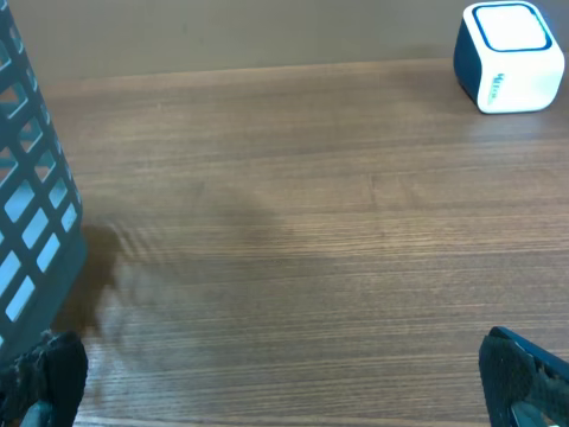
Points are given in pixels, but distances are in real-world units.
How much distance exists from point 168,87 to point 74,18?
0.164 metres

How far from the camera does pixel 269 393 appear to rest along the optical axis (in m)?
0.229

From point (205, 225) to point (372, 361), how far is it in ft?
0.588

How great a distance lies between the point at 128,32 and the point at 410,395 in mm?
582

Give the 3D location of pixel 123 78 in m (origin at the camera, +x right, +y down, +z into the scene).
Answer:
(-0.248, -0.208, 0.592)

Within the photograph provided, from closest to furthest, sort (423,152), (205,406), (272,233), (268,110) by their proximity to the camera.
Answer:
1. (205,406)
2. (272,233)
3. (423,152)
4. (268,110)

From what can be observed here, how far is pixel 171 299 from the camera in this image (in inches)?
11.17

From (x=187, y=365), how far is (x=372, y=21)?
510 mm

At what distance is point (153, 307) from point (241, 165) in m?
0.179

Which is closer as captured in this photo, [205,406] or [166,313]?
[205,406]

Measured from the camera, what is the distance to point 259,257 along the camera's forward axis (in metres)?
0.308

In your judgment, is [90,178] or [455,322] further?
[90,178]

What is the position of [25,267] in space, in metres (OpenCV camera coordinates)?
(-0.155, 0.032, 0.229)

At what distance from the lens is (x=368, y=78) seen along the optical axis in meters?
0.532

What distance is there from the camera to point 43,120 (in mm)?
246

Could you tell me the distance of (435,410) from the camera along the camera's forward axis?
0.706 feet

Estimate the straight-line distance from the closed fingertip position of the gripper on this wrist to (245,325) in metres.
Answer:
0.177

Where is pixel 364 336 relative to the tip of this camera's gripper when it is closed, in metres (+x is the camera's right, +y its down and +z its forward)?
(0.053, 0.047, 0.157)

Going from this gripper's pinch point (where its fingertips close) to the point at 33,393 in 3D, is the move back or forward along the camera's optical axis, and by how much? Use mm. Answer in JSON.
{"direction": "back", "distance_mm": 20}

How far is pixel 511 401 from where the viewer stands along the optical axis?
7.9cm

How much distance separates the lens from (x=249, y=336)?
10.17 inches

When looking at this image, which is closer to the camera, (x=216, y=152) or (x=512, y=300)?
(x=512, y=300)

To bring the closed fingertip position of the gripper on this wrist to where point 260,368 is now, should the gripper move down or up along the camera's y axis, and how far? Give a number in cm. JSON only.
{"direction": "down", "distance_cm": 6.3}

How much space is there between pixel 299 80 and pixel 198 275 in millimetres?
352

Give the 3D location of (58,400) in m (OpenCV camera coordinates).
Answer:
(-0.049, 0.041, 0.083)

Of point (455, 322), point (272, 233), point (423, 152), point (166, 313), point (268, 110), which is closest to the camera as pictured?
point (455, 322)

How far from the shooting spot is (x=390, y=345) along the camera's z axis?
246 mm
